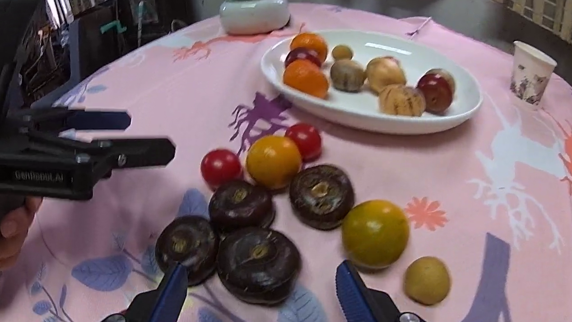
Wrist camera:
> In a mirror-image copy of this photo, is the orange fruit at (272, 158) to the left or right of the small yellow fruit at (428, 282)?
right
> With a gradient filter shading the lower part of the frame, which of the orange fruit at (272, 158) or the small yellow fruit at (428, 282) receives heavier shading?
the small yellow fruit
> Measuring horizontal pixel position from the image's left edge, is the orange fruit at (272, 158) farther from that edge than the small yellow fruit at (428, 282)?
no
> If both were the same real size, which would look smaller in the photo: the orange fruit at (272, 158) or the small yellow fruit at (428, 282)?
the orange fruit
